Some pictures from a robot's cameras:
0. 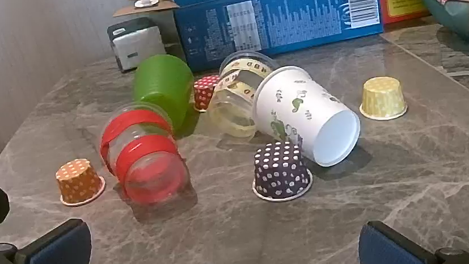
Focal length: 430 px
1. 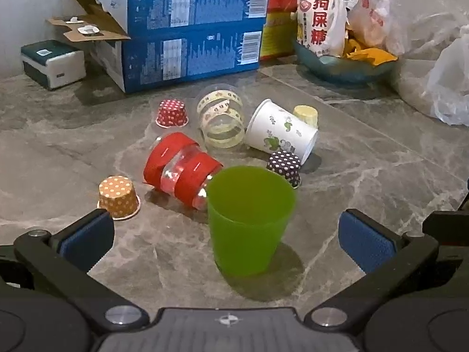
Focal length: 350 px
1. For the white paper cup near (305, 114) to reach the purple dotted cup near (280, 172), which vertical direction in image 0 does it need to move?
down
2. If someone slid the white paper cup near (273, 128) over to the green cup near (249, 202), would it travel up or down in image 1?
down
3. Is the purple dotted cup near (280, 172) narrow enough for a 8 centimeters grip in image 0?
Yes
